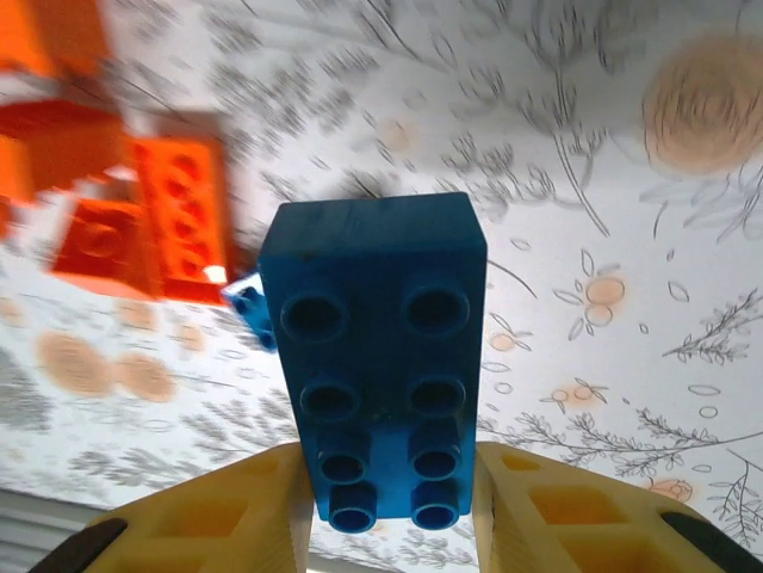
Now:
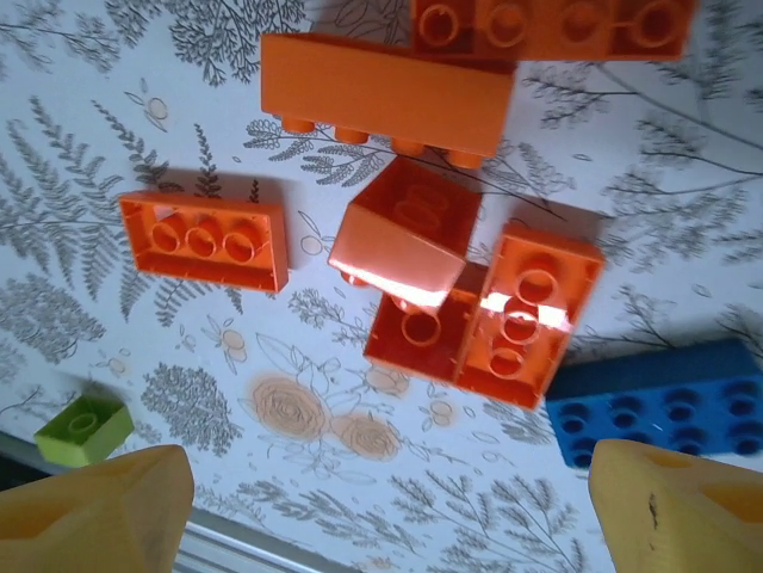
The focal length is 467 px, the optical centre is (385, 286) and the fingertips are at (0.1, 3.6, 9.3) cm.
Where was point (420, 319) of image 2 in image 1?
[102, 236]
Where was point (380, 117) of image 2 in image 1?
out of view
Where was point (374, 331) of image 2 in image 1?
[63, 252]
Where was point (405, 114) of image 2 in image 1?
out of view
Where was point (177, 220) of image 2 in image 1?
out of view
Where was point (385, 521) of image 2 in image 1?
[196, 466]
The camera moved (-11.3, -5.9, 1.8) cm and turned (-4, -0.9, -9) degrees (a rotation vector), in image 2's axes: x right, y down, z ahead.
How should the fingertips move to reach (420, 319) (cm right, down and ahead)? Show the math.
Same point in image 1: (102, 236)
Lens distortion: small
Without the rotation = (102, 236) rotated by (4, 0.9, 9) degrees = (122, 160)
Shift in x = 122 − 420 = -298 px
Pixels from centre = 122 − 385 = -263 px
Depth = (focal length × move right − pixels from centre × move ahead) / shift = (467 × (-11.3) − (-263) × 1.8) / (-298) = (-5277.1 − (-473.4)) / (-298) = -4803.7 / (-298) = 16.1 cm
Right of the camera = (x − centre x) × depth / focal length = (420 − 385) × 16.1 / 467 = 1.2 cm
Down from the camera = (y − centre y) × depth / focal length = (319 − 286) × 16.1 / 467 = 1.1 cm
Offset = (right, down, depth) − fingertips = (1.2, 1.1, 16.1) − (0.1, 3.6, 9.3) = (1.1, -2.5, 6.8) cm
Between the fingers? no
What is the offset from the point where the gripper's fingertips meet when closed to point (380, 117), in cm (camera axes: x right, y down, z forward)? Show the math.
Same point in image 1: out of view, so can't triangulate
Depth ≈ 11.7 cm
Right of the camera = (x − centre x) × depth / focal length = (380 − 385) × 11.7 / 467 = -0.1 cm
Down from the camera = (y − centre y) × depth / focal length = (117 − 286) × 11.7 / 467 = -4.2 cm
Offset = (right, down, depth) − fingertips = (-0.1, -4.2, 11.7) − (0.1, 3.6, 9.3) = (-0.2, -7.8, 2.4) cm
Between the fingers? no
